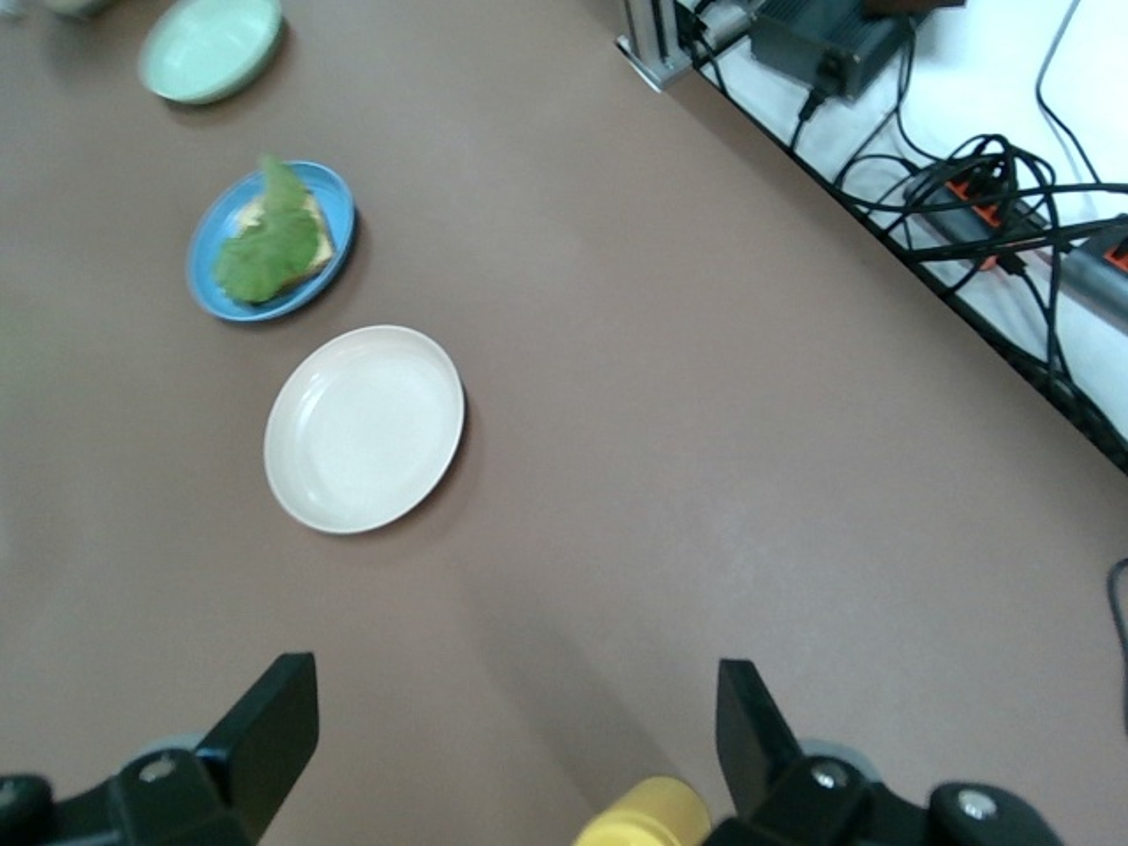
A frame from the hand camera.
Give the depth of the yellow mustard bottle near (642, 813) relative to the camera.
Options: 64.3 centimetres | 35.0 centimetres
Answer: 35.0 centimetres
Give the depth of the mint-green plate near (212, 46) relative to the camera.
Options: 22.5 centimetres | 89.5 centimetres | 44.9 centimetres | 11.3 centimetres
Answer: 89.5 centimetres
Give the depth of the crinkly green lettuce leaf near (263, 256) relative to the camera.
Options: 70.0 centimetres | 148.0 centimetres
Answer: 70.0 centimetres
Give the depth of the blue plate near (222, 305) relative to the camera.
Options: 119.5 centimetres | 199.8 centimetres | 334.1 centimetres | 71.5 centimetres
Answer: 71.5 centimetres
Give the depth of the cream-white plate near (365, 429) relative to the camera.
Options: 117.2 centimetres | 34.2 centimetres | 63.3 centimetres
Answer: 63.3 centimetres
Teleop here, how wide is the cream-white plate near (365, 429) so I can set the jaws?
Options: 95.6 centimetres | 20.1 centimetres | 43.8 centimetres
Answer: 20.1 centimetres
